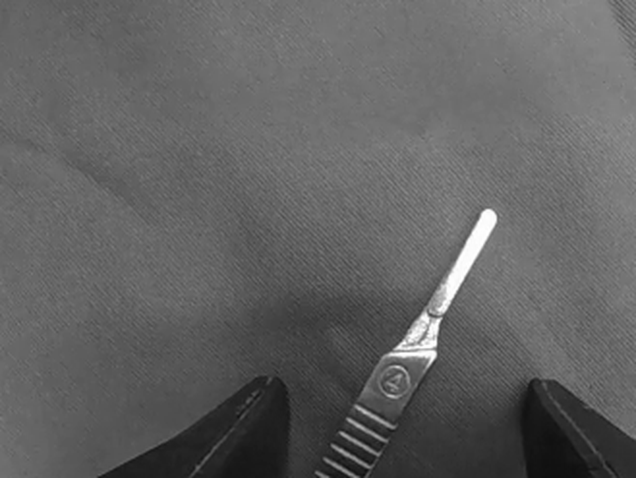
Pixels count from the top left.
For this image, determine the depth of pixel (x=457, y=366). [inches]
5.6 inches
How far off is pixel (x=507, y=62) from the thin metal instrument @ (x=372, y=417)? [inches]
2.9 inches
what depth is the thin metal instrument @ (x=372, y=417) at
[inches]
5.7 inches
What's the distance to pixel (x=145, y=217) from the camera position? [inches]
6.1 inches
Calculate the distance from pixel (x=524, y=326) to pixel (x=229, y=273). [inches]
2.3 inches
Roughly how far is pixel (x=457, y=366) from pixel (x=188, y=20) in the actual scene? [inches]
3.4 inches
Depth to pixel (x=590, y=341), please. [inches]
5.5 inches
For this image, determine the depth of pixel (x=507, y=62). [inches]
5.8 inches
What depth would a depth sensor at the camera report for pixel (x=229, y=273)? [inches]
5.9 inches
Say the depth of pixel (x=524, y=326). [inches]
5.6 inches
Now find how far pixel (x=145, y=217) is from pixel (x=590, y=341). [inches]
3.5 inches
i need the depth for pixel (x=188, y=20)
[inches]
6.2 inches
